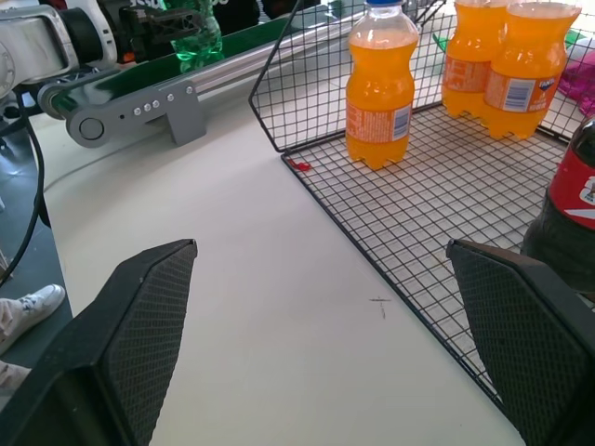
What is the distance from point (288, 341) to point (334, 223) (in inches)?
4.60

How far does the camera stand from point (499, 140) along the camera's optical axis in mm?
383

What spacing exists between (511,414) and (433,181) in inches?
11.65

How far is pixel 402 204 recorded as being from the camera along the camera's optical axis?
12.85 inches

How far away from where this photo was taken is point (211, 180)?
38.1 cm

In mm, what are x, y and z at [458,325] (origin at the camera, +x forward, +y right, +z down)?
(236, 108, 67)

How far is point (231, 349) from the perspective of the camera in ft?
0.781

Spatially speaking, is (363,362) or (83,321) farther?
(363,362)

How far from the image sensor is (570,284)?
232 millimetres

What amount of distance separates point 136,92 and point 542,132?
43.2 centimetres

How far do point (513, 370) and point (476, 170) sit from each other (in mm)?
319

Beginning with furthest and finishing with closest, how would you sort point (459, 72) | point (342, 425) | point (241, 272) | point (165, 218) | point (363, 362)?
1. point (459, 72)
2. point (165, 218)
3. point (241, 272)
4. point (363, 362)
5. point (342, 425)

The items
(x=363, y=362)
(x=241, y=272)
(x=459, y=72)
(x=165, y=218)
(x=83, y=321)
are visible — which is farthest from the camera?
(x=459, y=72)

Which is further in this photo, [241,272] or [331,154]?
[331,154]

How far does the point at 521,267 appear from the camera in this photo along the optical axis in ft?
0.242

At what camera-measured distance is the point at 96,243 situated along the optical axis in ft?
1.066

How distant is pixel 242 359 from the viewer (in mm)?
232

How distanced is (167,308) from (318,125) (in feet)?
1.179

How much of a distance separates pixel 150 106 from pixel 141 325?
0.376 m

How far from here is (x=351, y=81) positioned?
0.325 metres

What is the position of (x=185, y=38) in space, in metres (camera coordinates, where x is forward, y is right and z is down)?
(0.423, -0.124, -0.214)

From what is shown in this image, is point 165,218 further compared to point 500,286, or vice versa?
point 165,218

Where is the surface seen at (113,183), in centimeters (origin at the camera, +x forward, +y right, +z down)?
(39.4, -19.3, -4.2)
